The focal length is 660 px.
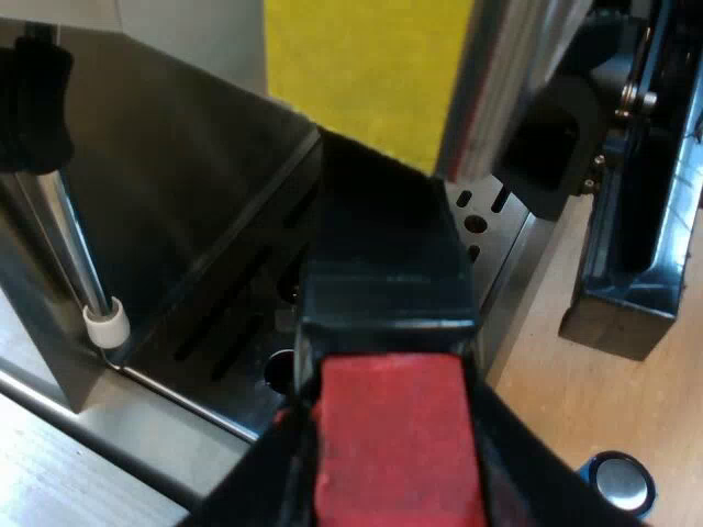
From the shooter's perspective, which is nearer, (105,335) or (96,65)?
(96,65)

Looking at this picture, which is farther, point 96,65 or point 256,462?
point 96,65

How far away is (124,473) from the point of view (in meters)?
0.230

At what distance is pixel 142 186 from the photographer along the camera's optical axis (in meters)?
0.219

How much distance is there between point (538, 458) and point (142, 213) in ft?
0.575

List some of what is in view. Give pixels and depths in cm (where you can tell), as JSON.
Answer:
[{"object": "blue tamper", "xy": [617, 483], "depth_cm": 23.2}, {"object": "black container", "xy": [632, 264]}, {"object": "steam wand", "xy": [77, 253], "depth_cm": 19.2}, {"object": "slotted drip tray", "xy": [221, 340], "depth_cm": 26.0}]

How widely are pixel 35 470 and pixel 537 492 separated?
202mm

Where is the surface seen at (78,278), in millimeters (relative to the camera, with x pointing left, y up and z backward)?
(85, 1, -201)

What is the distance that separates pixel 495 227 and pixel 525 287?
3.3cm

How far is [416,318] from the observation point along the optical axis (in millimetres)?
90

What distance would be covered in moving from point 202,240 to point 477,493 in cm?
21.3

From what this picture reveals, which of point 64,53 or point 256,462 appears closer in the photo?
point 256,462

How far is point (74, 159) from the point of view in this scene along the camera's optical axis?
0.600ft

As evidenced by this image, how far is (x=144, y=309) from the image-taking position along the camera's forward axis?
0.253 metres

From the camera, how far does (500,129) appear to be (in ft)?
0.286

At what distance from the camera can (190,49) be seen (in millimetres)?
98

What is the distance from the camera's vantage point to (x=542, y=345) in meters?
0.346

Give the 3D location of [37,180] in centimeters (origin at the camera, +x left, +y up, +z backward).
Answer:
(8.0, 2.5, -16.6)
